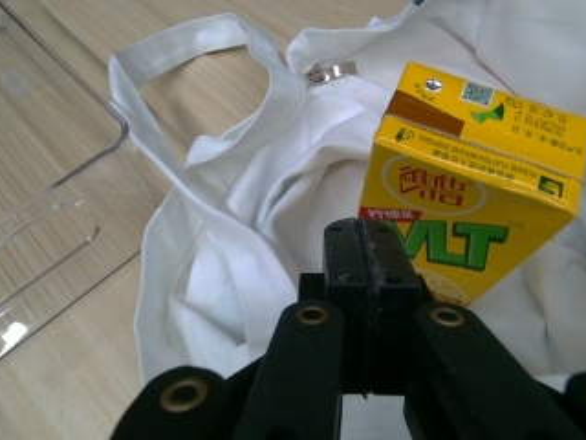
### is there a carton here
Answer yes or no.
yes

### Less than 100 mm from the camera: is that where the surface at x=200, y=296 is? Answer yes or no.
no

### Can you tell how far the surface at x=345, y=123 is from the camera, in millimetres?
225 mm

### What's the distance to the bag at x=231, y=255 from the camera position, in millimetres? Answer 'skip' if you can't see it.
183 mm

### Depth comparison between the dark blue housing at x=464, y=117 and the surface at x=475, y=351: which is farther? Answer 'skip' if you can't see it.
skip

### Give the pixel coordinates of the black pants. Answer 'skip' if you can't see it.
skip

